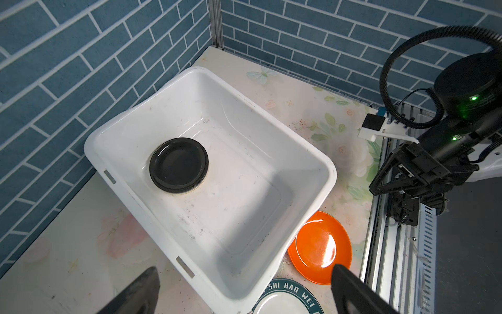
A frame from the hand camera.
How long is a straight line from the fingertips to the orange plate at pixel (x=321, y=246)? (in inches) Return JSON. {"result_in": 15.5}
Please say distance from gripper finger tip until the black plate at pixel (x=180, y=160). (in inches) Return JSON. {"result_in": 16.6}
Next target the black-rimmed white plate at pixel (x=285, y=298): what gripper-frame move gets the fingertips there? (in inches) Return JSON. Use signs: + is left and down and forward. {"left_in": -3.6, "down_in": 11.9, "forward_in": 6.3}
